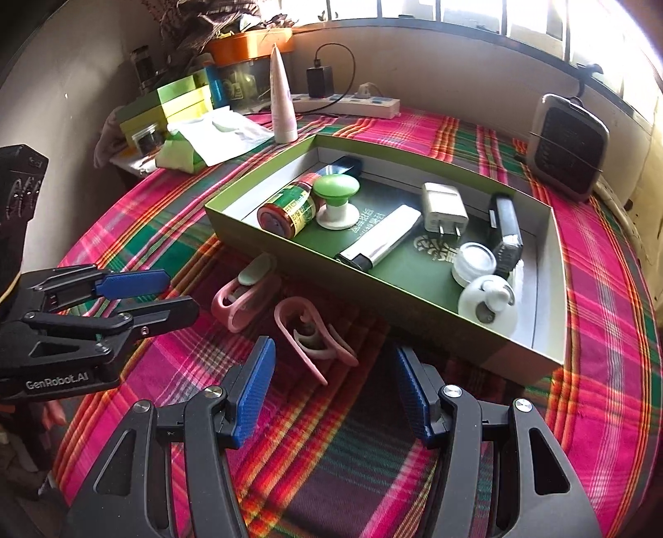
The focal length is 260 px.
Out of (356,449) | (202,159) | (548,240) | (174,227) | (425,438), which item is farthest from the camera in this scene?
(202,159)

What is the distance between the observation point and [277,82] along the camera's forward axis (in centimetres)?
24.1

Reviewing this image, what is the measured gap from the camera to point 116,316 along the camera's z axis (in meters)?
0.090

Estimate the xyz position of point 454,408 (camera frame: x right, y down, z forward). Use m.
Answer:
(0.040, 0.042, 0.067)

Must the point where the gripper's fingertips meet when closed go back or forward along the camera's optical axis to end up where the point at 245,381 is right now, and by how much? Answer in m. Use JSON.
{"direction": "back", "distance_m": 0.047}

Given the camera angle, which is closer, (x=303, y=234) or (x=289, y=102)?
(x=303, y=234)

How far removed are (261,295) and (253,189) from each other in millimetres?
105

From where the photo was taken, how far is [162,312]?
0.381 ft

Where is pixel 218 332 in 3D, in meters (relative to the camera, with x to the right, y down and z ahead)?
(-0.069, 0.034, 0.144)

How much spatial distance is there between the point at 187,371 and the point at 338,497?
0.357 feet

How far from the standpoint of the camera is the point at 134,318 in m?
0.100

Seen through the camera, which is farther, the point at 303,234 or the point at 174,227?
the point at 174,227

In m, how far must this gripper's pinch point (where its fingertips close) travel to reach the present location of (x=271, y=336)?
0.037

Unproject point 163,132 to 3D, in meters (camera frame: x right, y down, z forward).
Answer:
(-0.377, -0.330, 0.418)

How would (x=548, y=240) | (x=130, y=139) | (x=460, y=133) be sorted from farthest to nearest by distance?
(x=130, y=139)
(x=460, y=133)
(x=548, y=240)

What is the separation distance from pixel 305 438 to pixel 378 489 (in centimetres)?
4.4

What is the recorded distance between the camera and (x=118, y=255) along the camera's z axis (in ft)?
0.667

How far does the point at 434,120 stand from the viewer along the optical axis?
374 mm

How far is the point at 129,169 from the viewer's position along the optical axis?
0.408 meters

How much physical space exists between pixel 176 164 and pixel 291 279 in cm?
27.0

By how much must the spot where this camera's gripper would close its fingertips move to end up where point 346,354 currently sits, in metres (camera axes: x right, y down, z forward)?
(0.007, -0.001, -0.014)

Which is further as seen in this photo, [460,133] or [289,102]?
[460,133]

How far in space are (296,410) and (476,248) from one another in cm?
14.5

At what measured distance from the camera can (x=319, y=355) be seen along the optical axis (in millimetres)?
119

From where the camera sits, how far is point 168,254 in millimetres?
192

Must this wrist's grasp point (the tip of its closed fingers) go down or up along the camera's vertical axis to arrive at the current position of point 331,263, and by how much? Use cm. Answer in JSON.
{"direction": "up", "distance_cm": 4.3}
